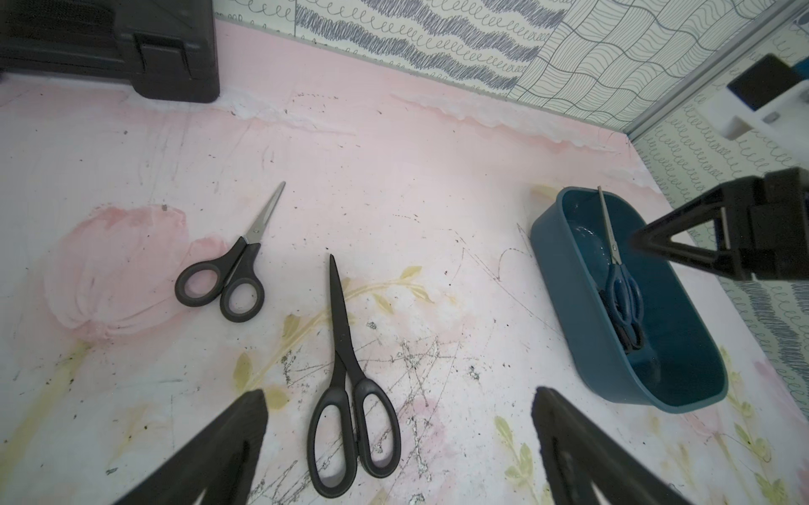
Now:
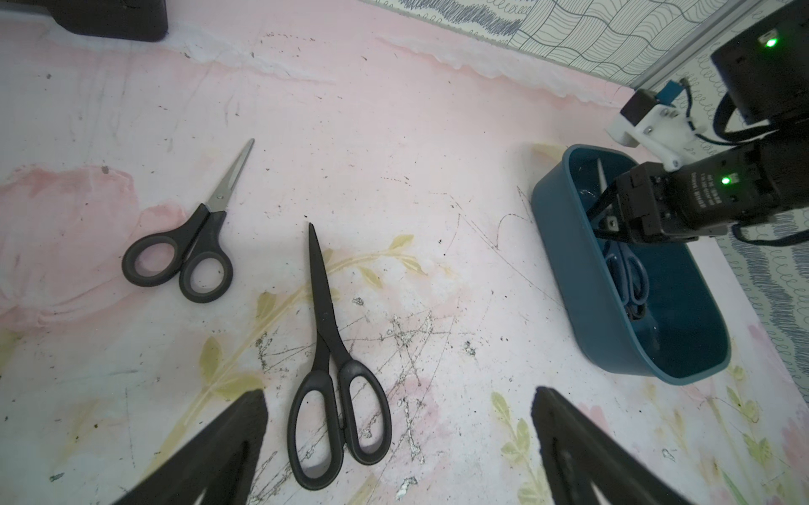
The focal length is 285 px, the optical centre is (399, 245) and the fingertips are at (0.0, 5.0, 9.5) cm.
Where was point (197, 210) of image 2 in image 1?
[237, 242]
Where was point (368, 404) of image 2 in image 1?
[380, 421]
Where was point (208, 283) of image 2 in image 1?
[243, 305]
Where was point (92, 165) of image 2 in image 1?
[154, 204]
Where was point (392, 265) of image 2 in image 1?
[402, 293]
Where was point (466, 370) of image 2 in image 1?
[470, 394]
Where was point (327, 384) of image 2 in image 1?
[343, 400]
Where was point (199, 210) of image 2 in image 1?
[239, 242]
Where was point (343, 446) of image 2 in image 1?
[356, 459]
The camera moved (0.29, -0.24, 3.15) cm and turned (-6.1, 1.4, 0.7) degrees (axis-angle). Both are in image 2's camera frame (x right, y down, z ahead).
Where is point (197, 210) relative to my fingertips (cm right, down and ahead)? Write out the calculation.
Same point in image 1: (237, 242)
Lens distortion: small
Without the rotation = (237, 242) rotated by (6.1, -1.4, -0.7) degrees = (226, 213)
Shift in x = 226 - 197 = 29 px
Pixels from centre = 226 - 399 = -173 px
Depth = (focal length * move right - pixels from centre * move ahead) / shift = (285 * 0.29 - (-173) * 3.15) / 29 = (82.65 - (-544.95)) / 29 = 627.6 / 29 = 21.6 cm
Right of the camera: about -15.3 cm
Down from the camera: about -2.5 cm
From the fingertips = (right, down, depth) - fingertips = (-15.3, -2.5, 21.6) - (0.0, 5.0, 9.5) = (-15.3, -7.5, 12.1) cm
Between the fingers? no
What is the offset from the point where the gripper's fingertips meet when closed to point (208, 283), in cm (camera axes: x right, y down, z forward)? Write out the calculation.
Same point in image 1: (243, 305)
Lens distortion: small
Without the rotation = (243, 305) rotated by (6.1, -1.4, -0.7) degrees = (237, 276)
Shift in x = 237 - 208 = 29 px
Pixels from centre = 237 - 399 = -162 px
Depth = (focal length * move right - pixels from centre * move ahead) / shift = (285 * 0.29 - (-162) * 3.15) / 29 = (82.65 - (-510.3)) / 29 = 592.95 / 29 = 20.4 cm
Right of the camera: about -13.7 cm
Down from the camera: about 2.5 cm
From the fingertips = (right, down, depth) - fingertips = (-13.7, 2.5, 20.4) - (0.0, 5.0, 9.5) = (-13.7, -2.5, 10.9) cm
Between the fingers? no
